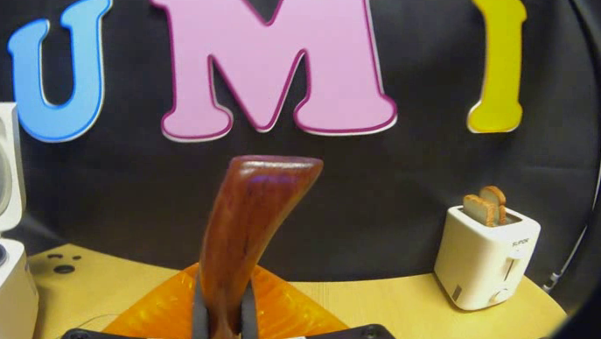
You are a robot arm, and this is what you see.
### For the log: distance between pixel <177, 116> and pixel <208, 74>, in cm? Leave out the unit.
9.0

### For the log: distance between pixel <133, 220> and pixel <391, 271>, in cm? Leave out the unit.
53.1

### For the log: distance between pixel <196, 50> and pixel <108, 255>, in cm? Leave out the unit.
60.1

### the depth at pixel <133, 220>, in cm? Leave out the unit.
46.4

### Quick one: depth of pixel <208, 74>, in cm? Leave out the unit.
37.3

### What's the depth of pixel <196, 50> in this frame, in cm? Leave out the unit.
35.9

